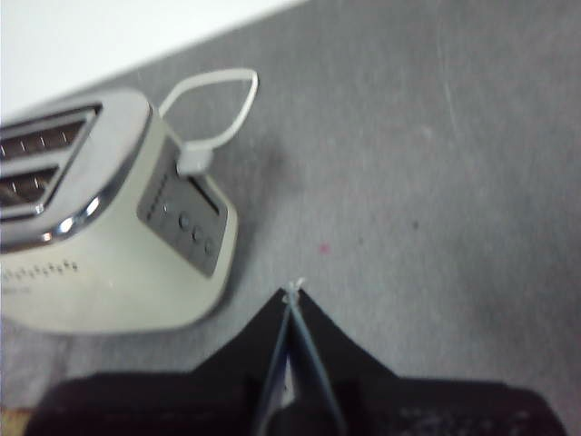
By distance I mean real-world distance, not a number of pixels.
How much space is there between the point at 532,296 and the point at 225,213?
0.272 m

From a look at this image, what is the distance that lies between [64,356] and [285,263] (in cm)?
25.6

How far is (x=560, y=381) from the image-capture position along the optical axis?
0.910ft

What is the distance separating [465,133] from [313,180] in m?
0.164

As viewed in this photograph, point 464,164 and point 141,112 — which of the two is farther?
point 464,164

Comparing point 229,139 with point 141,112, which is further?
point 229,139

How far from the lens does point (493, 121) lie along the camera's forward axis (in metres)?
0.418

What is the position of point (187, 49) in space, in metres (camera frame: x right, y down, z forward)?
(-0.197, -0.300, 0.737)

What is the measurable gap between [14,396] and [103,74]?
0.604m

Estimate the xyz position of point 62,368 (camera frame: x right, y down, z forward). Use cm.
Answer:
(-24.3, 15.7, 42.5)

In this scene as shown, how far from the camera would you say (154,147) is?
31.2cm

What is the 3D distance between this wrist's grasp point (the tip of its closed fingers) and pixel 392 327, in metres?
0.226

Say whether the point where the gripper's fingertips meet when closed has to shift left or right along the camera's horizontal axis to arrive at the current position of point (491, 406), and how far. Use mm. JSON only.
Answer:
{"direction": "right", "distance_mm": 26}

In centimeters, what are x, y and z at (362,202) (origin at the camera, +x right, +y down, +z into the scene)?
(6.6, -1.5, 41.7)

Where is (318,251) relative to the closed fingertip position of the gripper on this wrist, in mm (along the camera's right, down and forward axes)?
(20, 8, 268)

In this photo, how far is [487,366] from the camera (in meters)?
0.298

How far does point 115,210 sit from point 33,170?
89 mm

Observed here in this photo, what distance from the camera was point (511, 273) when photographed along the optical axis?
328 millimetres

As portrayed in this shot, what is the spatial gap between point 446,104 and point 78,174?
0.369 meters

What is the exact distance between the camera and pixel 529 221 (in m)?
0.347

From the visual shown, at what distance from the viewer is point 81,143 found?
306 mm

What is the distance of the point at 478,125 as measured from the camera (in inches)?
16.57

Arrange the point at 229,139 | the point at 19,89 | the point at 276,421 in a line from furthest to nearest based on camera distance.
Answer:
the point at 19,89
the point at 229,139
the point at 276,421

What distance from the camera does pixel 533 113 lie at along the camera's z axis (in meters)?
0.406

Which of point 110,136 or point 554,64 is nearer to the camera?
point 110,136

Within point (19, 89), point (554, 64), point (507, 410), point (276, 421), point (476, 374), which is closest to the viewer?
point (507, 410)

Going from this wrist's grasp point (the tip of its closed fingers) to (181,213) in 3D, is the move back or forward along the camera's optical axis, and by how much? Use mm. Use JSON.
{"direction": "forward", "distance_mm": 199}
